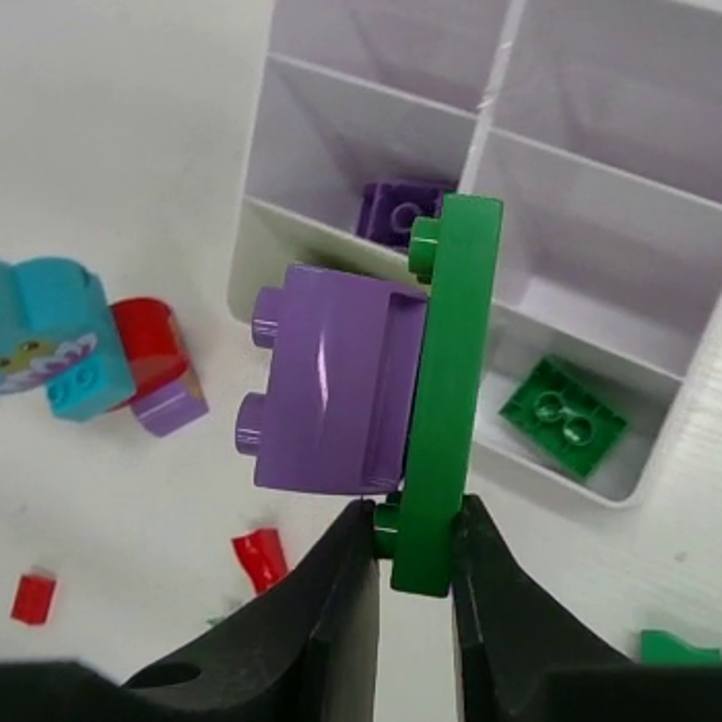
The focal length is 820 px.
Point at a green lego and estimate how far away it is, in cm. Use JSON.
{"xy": [560, 415], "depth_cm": 34.4}
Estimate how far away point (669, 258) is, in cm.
31.4
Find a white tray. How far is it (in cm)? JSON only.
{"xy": [624, 114], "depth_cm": 31.6}
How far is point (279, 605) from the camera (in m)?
0.094
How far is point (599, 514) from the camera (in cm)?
35.8
